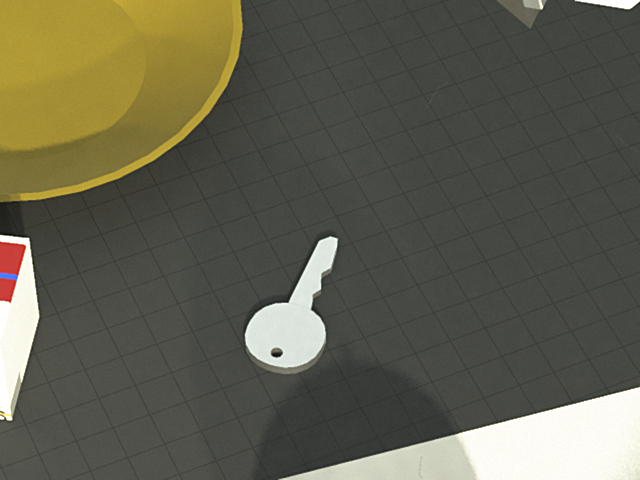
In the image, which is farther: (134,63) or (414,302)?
(134,63)

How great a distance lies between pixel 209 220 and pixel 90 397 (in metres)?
0.080

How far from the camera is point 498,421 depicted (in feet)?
2.900

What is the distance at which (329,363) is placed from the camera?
89.8cm

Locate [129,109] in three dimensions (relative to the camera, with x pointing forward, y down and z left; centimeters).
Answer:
(95.9, -4.4, 6.4)

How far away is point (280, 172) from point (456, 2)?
3.88 inches

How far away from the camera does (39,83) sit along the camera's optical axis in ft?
3.172

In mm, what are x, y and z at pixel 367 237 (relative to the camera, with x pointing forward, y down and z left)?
(930, -1, -16)

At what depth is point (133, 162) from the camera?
920 millimetres

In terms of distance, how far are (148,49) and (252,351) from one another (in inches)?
5.25

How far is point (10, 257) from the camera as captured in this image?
872 millimetres

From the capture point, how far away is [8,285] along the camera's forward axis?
0.865m

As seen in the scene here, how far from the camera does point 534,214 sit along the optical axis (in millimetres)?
936

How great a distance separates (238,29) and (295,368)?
12.9 cm

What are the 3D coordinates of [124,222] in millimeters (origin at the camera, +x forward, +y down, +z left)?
(934, -6, 64)

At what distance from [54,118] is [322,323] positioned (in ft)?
0.409

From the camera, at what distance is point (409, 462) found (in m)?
0.874

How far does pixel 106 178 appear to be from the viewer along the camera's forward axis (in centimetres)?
91.6

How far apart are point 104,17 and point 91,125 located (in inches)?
1.95
